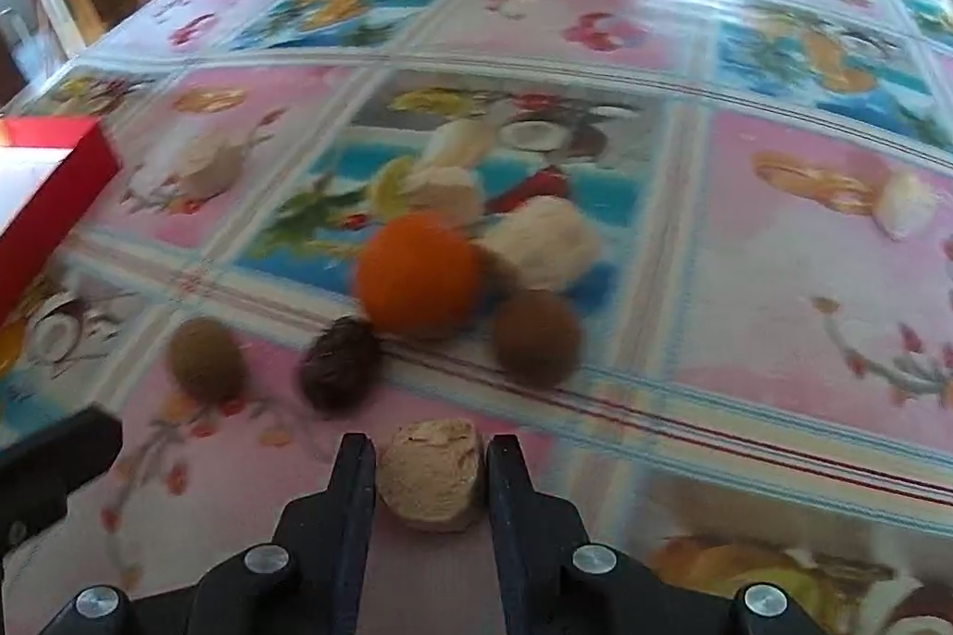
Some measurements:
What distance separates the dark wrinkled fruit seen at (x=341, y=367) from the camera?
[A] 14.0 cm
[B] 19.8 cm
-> [A]
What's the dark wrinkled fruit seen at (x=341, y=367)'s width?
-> 2.5 cm.
